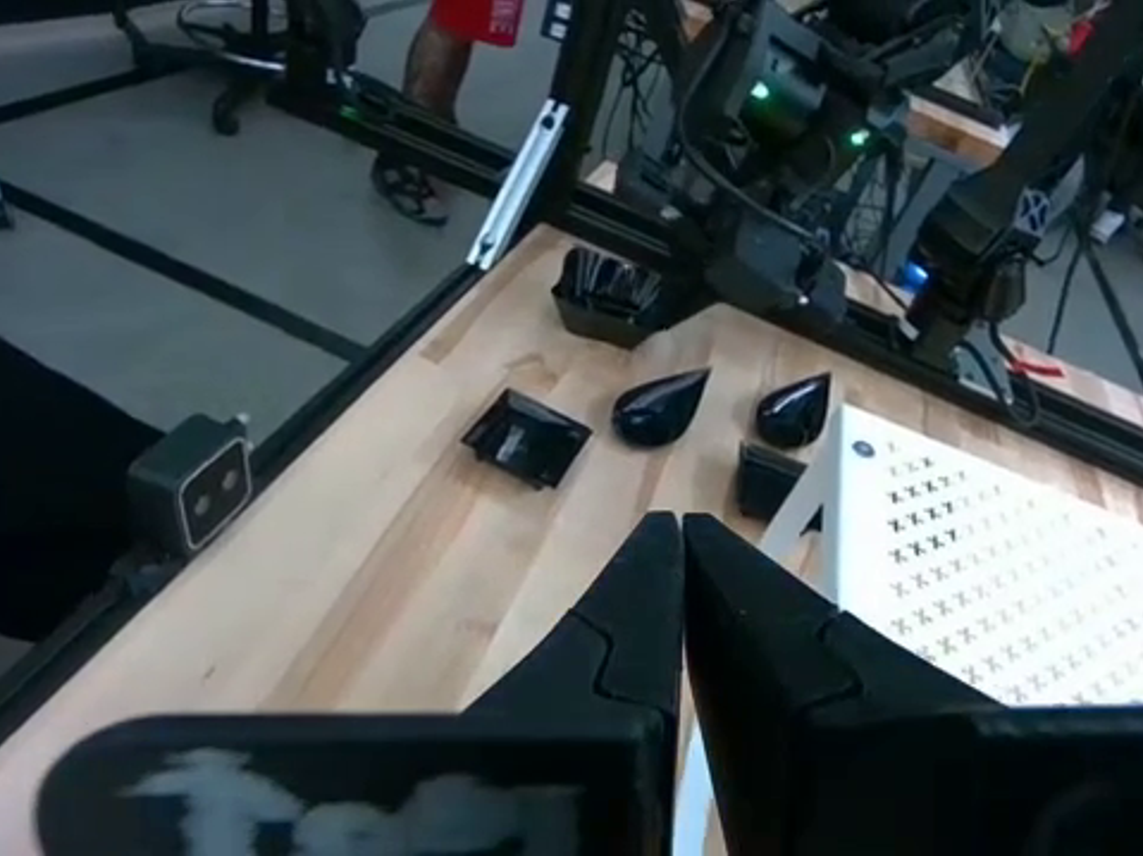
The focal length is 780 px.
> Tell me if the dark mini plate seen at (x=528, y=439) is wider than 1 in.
Yes.
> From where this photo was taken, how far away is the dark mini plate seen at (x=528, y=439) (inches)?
Roughly 18.4 in.
